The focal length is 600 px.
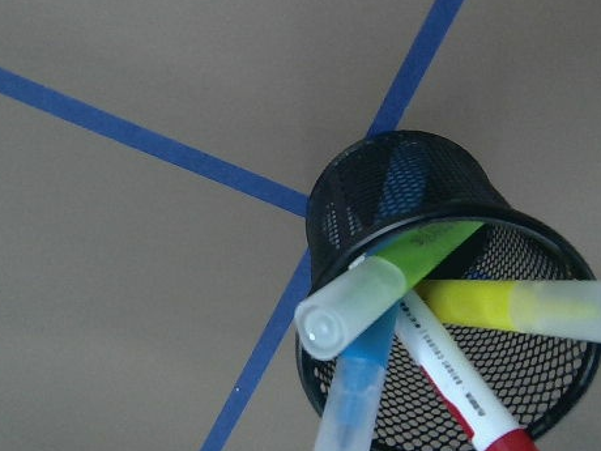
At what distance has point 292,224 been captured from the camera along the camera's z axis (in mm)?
266

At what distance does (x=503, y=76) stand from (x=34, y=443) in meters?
0.291

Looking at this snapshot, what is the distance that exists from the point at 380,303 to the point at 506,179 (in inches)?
4.83

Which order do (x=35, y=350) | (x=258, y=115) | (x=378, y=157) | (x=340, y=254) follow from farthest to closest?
(x=35, y=350) → (x=258, y=115) → (x=378, y=157) → (x=340, y=254)

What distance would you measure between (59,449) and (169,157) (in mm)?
175

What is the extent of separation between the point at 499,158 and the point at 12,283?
22.5cm

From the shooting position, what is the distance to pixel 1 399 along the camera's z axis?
30.5cm

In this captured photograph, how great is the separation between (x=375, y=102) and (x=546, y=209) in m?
0.090

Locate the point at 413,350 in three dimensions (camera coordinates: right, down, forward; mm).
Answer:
(36, 40, 193)

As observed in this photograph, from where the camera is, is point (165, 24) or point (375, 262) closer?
point (375, 262)

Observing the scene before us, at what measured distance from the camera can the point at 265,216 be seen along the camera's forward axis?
264 millimetres

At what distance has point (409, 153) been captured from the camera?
22.2 cm

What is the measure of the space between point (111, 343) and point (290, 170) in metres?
0.123

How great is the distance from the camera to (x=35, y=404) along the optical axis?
30.6 centimetres

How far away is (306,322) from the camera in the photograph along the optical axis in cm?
15.2

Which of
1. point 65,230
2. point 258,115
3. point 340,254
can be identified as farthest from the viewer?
point 65,230

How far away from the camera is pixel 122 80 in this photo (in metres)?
0.241

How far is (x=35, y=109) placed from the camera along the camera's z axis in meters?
0.246

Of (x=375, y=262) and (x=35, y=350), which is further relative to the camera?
(x=35, y=350)

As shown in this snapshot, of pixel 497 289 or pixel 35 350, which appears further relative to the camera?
pixel 35 350

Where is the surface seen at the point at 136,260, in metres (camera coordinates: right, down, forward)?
(-0.074, 0.016, 0.273)

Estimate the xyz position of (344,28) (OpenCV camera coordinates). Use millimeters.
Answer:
(17, -77, 233)

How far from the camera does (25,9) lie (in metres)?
0.231
